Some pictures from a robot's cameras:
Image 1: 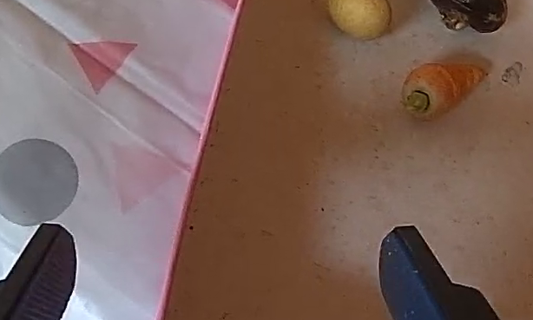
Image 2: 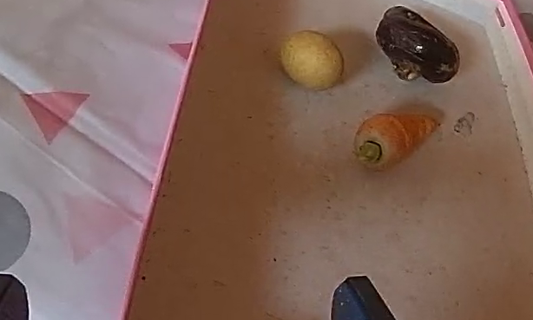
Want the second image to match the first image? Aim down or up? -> Down
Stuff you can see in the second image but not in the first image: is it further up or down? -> Up
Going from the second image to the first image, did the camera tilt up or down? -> Down
